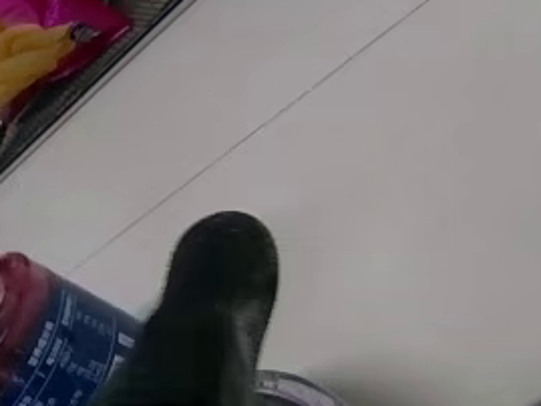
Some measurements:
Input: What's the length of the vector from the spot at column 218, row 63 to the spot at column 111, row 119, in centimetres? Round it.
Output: roughly 9 centimetres
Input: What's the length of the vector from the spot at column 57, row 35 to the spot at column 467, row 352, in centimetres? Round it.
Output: roughly 40 centimetres
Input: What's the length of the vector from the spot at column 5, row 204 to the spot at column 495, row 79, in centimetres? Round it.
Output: roughly 37 centimetres
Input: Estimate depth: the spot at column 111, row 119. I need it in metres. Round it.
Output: Close to 0.45 metres.
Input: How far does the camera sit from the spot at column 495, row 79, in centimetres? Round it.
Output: About 23 centimetres from the camera.
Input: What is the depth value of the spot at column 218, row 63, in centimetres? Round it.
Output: Depth: 39 centimetres.
